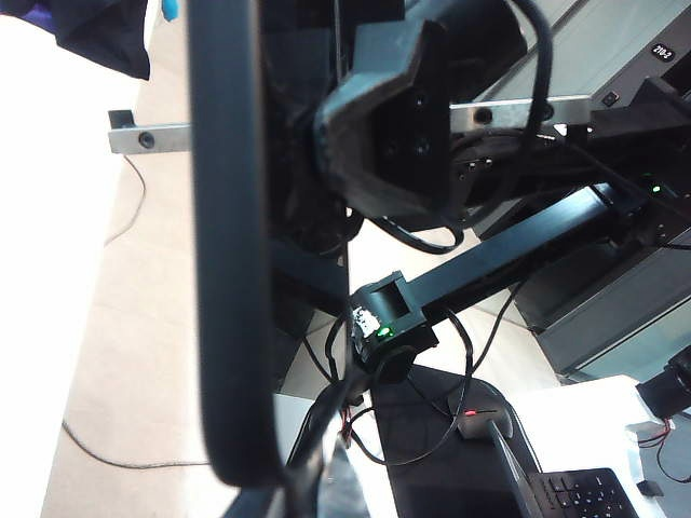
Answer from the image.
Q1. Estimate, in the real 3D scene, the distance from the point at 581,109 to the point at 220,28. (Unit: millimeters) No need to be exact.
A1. roughly 160 millimeters

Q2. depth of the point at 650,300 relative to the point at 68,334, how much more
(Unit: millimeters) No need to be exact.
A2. The gap is 3003 millimeters.

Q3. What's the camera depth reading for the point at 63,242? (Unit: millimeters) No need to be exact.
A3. It's about 434 millimeters away.

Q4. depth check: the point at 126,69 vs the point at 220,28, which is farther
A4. The point at 126,69 lies farther out.

